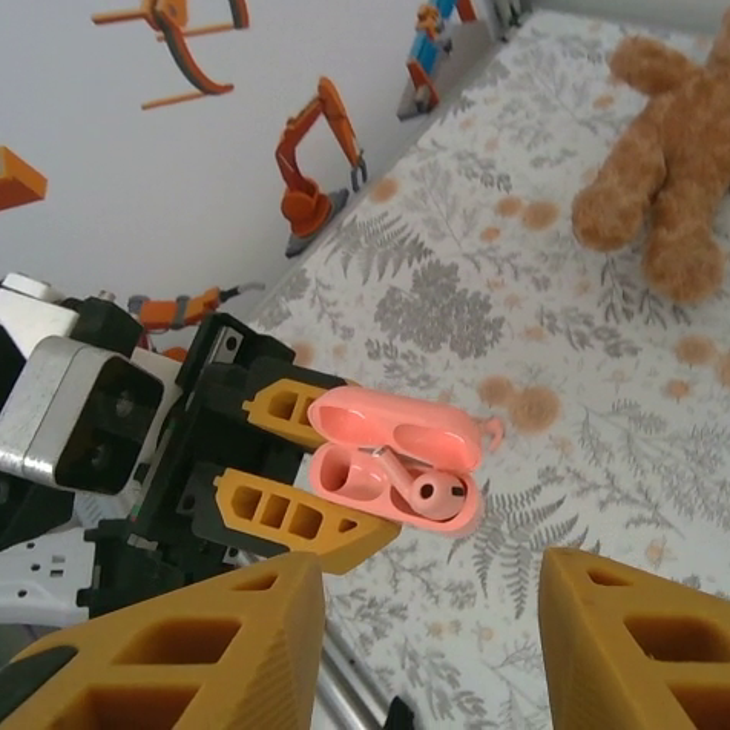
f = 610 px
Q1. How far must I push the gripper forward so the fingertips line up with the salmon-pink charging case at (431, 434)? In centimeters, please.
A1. Around 9.0 centimeters

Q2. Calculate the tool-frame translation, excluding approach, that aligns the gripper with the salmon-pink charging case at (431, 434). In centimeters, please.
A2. Right 0.1 centimeters, down 3.2 centimeters

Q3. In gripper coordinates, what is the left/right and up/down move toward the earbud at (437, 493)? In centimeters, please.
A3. Right 0.3 centimeters, down 5.1 centimeters

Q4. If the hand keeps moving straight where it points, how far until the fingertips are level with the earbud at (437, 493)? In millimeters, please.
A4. Around 85 millimeters

